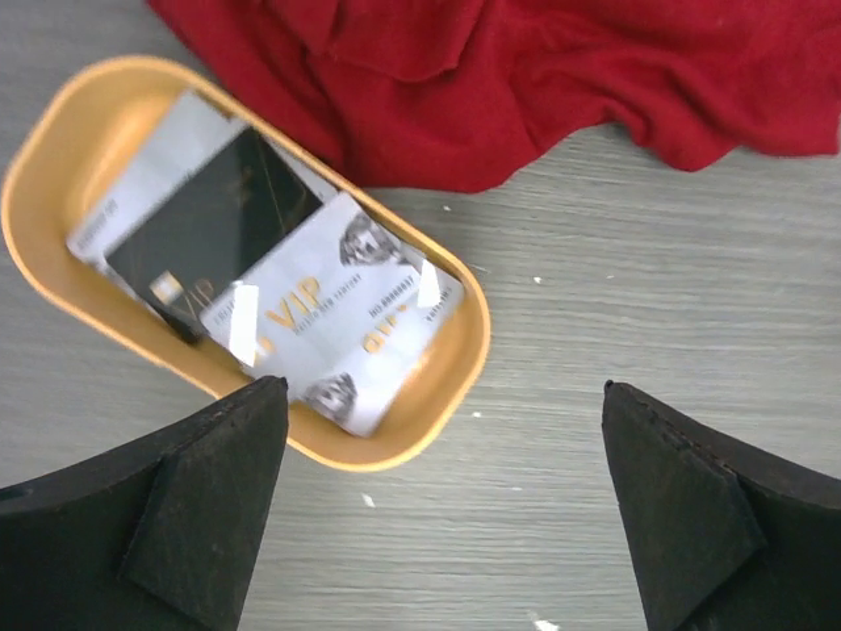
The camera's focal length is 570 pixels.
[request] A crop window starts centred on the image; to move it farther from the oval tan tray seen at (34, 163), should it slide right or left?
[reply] right
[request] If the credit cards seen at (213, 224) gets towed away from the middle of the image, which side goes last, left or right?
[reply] right
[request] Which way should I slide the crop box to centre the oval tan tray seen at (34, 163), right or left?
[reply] left
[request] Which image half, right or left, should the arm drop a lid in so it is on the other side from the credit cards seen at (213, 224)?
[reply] right
